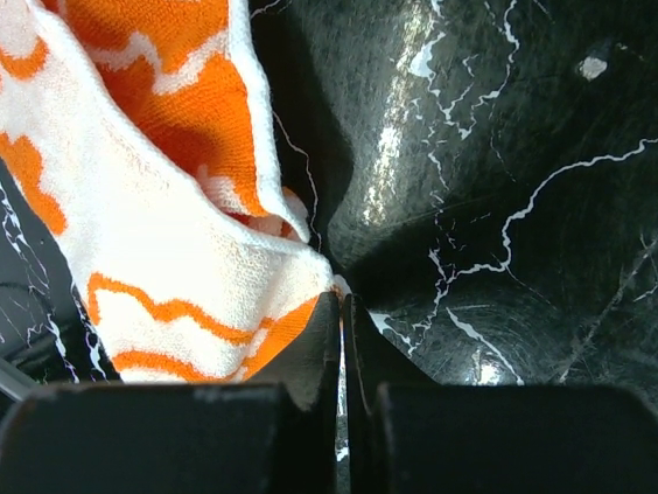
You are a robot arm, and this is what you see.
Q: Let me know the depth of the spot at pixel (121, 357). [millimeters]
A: 181 mm.
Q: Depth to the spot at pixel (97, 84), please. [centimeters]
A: 13.1 cm.
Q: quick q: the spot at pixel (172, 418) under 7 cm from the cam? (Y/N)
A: Y.
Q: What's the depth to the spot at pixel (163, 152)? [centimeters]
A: 13.6 cm.
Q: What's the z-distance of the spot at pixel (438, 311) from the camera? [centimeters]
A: 13.8 cm.
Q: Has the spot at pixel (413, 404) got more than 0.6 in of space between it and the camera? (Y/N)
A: Y.
